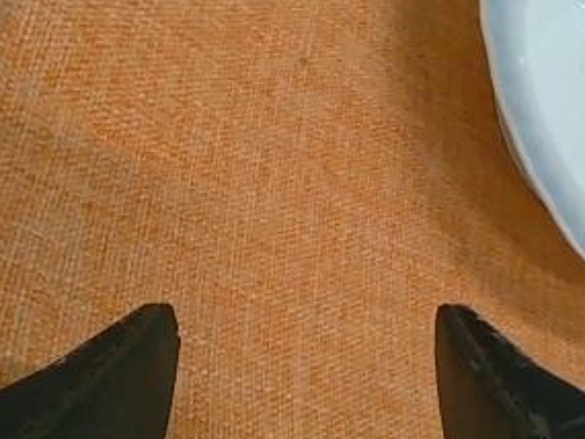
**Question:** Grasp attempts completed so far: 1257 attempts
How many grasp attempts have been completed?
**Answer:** 1257 attempts

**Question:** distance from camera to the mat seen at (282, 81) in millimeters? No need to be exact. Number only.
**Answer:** 248

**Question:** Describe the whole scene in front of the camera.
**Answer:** An orange woven fabric surface fills most of the view. Part of a white, rounded dish with a slightly wavy rim comes in at the upper right. Two dark gripper fingers reach in from the bottom corners, with nothing held between them.

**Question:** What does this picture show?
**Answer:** It shows an orange woven cloth with the edge of a white dish at the upper right and two black gripper fingers at the bottom.

